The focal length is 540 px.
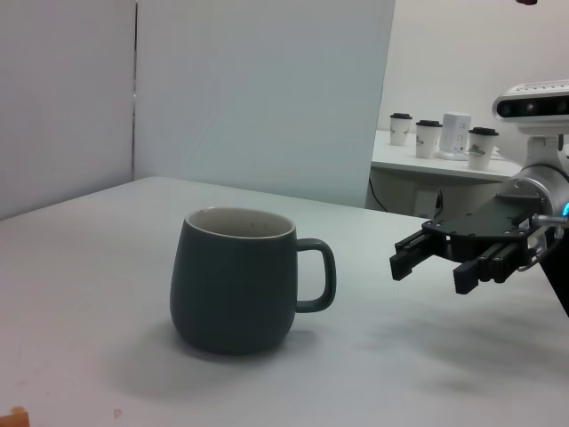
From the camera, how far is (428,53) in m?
2.381

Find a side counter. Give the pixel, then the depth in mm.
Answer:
(427,168), 1807 mm

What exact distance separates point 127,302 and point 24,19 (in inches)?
14.59

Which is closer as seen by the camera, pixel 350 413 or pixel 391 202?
pixel 350 413

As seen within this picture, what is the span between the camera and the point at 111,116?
31.92 inches

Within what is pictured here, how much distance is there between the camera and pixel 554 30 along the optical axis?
88.90 inches

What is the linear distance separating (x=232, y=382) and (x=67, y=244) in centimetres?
30.9

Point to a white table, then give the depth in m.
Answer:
[81,259], 0.536 m

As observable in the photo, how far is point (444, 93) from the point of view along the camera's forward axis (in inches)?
94.69

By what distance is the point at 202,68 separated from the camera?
835 millimetres

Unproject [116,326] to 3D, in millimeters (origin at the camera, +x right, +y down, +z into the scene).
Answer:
(-121, 83, 408)

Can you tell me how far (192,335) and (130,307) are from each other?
0.280 feet

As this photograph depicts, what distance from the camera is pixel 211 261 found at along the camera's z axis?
0.358 meters

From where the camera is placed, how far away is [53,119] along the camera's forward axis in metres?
0.690

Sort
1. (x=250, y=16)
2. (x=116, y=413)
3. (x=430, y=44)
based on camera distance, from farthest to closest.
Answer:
(x=430, y=44) → (x=250, y=16) → (x=116, y=413)

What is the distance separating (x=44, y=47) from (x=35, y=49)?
0.018 metres

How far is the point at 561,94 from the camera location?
422 mm

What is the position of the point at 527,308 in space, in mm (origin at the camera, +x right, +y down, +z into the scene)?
(231, 86, 507)

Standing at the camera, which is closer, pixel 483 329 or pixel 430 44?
pixel 483 329
